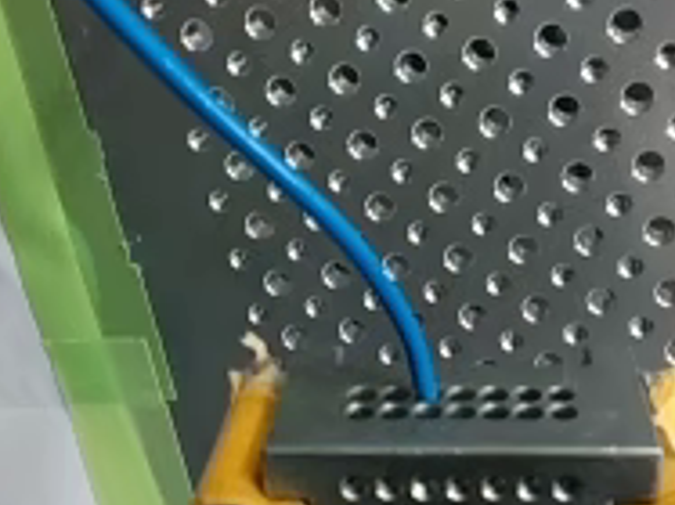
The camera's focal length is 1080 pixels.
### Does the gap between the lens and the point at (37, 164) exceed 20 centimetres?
Yes

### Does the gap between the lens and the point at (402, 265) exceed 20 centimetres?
Yes

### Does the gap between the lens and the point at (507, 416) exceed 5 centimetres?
Yes

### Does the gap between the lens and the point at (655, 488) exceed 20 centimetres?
No

